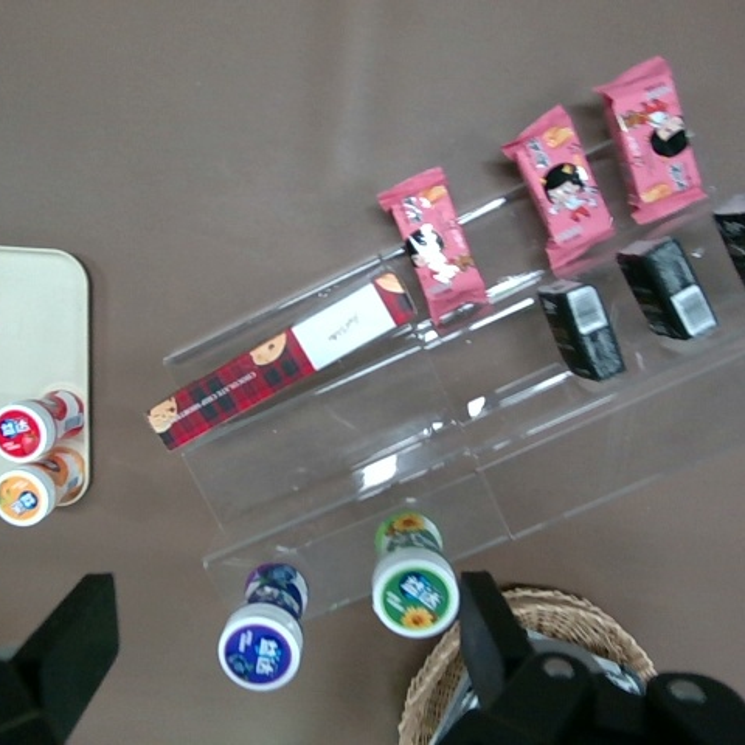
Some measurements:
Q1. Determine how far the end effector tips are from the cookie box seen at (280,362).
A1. Around 0.336 m to the cookie box seen at (280,362).

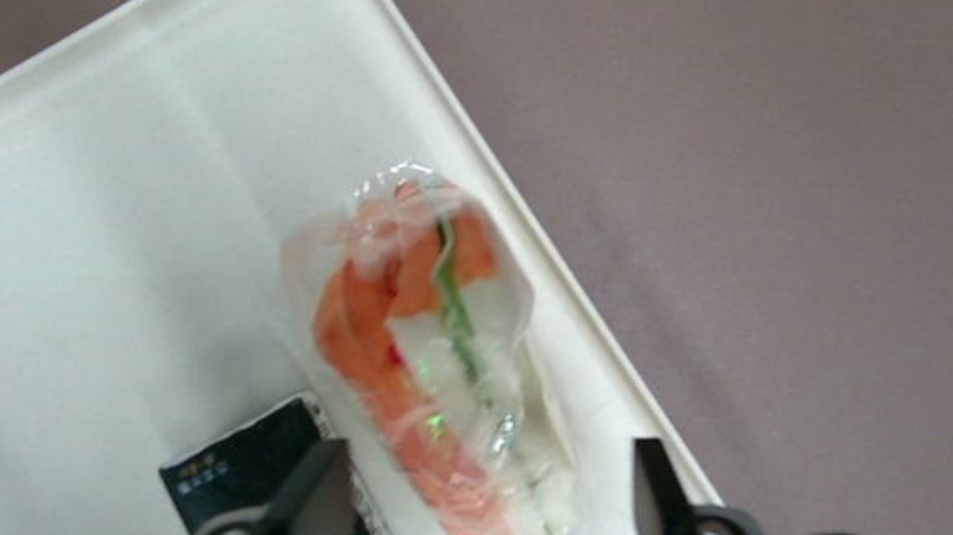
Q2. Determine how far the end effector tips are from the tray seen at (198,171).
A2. Around 0.176 m to the tray seen at (198,171).

